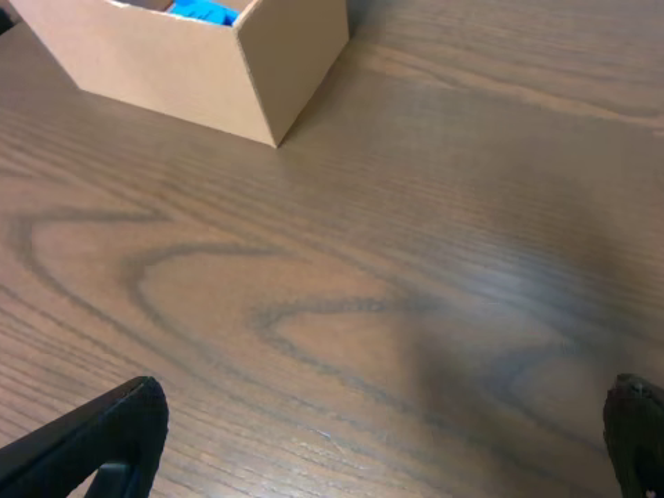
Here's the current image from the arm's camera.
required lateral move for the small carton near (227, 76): left
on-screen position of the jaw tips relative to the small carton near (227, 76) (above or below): below
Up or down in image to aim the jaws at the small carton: up
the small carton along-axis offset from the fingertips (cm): 23.2
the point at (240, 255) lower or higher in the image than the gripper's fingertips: higher
